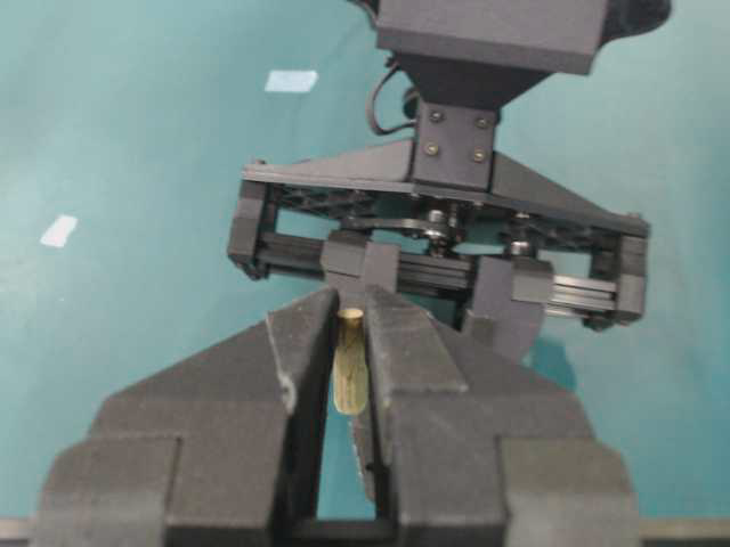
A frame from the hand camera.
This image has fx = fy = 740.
Report the depth value at the spot at pixel (x=195, y=340). In inches, please.
Answer: 12.4
the spot at pixel (x=280, y=130) vs the spot at pixel (x=451, y=125), which is further away
Answer: spot at pixel (x=280, y=130)
Not the pixel distance, the real one: how far is the spot at pixel (x=705, y=425) from the spot at pixel (x=280, y=130)? In inches, please.
Answer: 9.8
